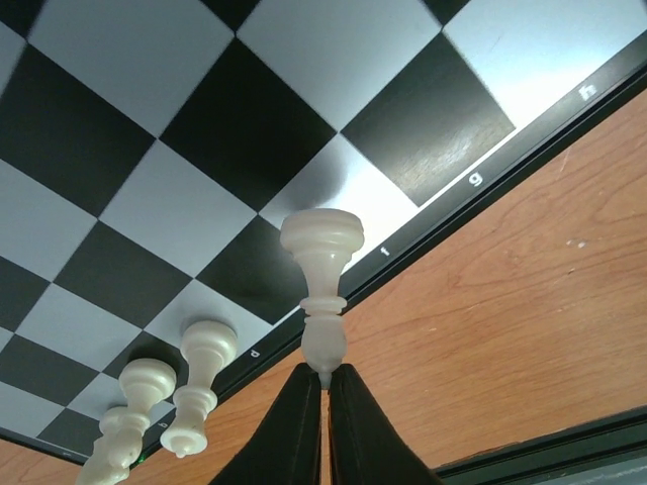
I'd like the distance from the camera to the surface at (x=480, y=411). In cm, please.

19.8

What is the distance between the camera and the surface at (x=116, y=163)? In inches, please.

3.9

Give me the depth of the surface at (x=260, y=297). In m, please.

0.128

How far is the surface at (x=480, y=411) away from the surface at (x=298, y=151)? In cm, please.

17.0

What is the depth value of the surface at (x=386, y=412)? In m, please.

0.197

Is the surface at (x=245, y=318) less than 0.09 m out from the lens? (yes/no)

no

